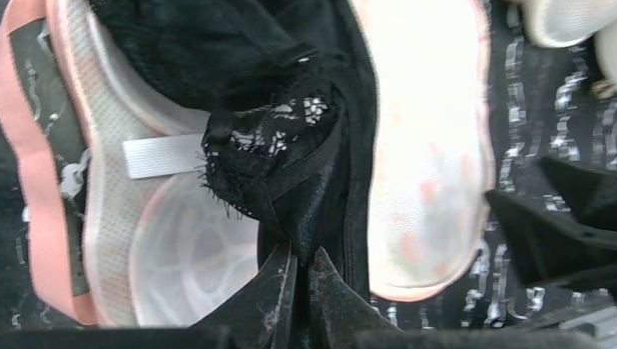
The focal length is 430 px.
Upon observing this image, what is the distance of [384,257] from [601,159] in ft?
1.209

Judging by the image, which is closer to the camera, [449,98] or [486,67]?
[449,98]

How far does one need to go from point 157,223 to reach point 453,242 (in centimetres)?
26.7

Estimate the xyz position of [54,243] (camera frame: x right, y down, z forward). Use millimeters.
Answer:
(-148, 40, 249)

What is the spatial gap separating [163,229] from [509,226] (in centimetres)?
25.4

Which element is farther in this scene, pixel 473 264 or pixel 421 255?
pixel 473 264

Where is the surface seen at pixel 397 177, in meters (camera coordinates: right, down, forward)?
(0.075, 0.003, 0.367)

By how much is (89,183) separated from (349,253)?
0.597ft

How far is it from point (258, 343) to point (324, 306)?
0.083 ft

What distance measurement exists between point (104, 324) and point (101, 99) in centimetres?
13.9

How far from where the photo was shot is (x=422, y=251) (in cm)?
38.7

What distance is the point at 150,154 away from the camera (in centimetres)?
27.2

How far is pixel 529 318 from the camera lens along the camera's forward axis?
0.501 m

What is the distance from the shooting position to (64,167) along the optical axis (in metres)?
0.252

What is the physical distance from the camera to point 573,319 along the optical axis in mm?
549

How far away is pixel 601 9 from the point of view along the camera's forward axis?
42.5 centimetres

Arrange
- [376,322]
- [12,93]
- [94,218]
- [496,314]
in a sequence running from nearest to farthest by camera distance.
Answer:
[376,322] → [12,93] → [94,218] → [496,314]

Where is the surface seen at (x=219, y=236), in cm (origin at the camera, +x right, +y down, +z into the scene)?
(-6.2, 4.4, 30.2)

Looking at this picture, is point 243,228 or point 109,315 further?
point 243,228

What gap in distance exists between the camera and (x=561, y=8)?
40.8 centimetres

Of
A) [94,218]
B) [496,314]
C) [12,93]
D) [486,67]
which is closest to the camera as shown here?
[12,93]

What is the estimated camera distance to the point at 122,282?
270 mm

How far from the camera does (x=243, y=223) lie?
12.24 inches
